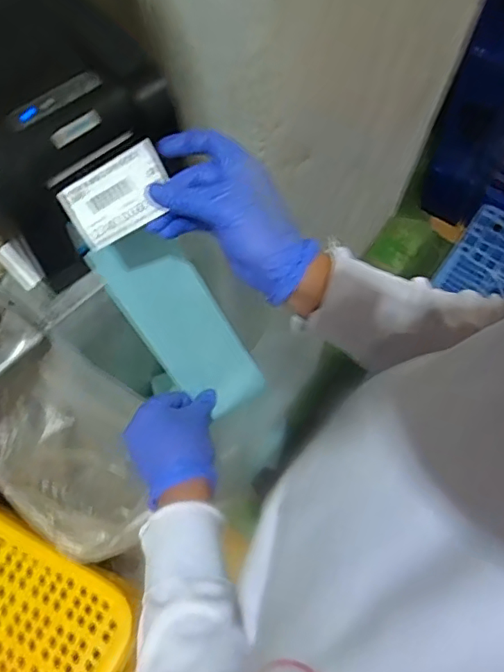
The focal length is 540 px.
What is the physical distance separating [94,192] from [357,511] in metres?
0.273

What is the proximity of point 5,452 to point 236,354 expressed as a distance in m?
0.230

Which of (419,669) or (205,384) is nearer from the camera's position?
(419,669)

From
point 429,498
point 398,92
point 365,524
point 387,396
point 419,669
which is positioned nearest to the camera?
point 419,669

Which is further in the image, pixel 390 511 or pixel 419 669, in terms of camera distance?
pixel 390 511

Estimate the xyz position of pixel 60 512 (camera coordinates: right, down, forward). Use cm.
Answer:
(-17.7, 16.4, 49.8)

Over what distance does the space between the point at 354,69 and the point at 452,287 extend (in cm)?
68.5

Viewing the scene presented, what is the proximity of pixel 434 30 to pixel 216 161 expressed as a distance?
0.939m

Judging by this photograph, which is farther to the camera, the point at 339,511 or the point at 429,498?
the point at 339,511

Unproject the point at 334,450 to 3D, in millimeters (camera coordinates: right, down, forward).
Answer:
(46, 64, 302)

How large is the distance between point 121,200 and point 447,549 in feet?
0.971

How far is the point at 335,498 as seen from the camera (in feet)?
0.906

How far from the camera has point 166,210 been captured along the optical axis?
0.383 metres

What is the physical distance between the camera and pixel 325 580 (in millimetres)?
246

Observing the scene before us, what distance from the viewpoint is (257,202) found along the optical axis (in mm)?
375

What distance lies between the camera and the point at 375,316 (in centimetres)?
39.0

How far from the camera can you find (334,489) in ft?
0.922

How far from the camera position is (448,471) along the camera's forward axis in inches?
8.80

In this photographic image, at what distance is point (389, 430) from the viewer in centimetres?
26.3

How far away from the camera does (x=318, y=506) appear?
0.935 feet

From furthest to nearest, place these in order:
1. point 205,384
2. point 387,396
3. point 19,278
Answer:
1. point 205,384
2. point 19,278
3. point 387,396

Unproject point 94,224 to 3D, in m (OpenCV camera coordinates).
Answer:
(-0.111, -0.078, 0.377)

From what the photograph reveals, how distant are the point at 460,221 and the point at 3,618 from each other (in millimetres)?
1656
